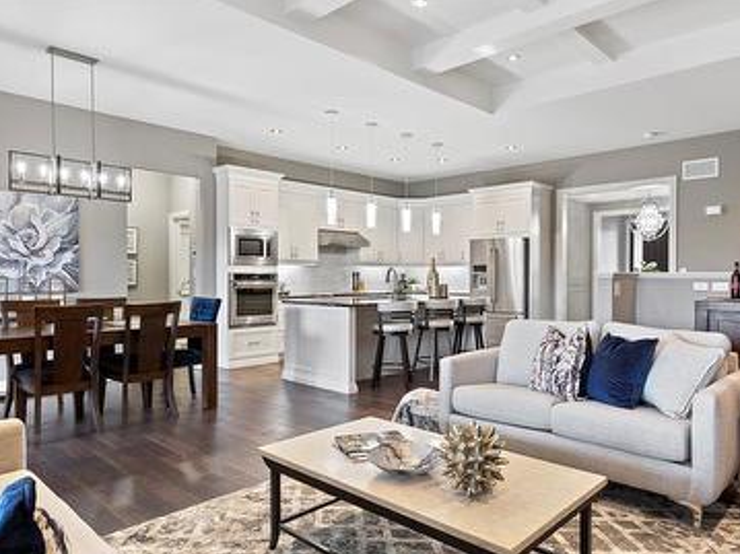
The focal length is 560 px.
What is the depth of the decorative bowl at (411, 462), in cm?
220.7
